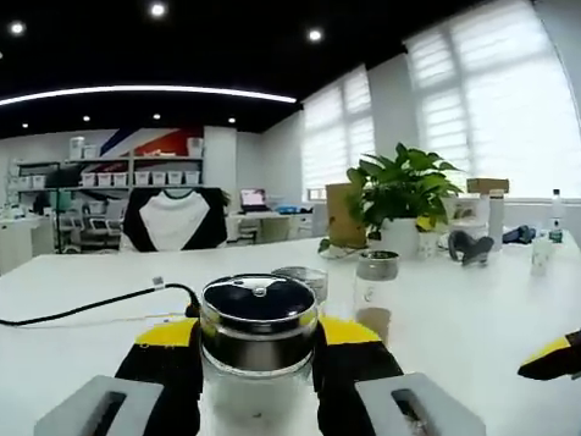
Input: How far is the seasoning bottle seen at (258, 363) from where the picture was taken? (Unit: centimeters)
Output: 8.0 centimeters or so.
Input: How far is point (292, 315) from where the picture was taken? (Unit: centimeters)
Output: 8.5 centimeters or so.
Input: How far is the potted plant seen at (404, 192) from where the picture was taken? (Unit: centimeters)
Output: 71.5 centimeters or so.
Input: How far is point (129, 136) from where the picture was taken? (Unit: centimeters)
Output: 417.4 centimeters or so.
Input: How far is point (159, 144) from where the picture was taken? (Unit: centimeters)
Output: 441.6 centimeters or so.
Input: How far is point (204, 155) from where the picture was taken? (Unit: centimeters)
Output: 474.7 centimeters or so.
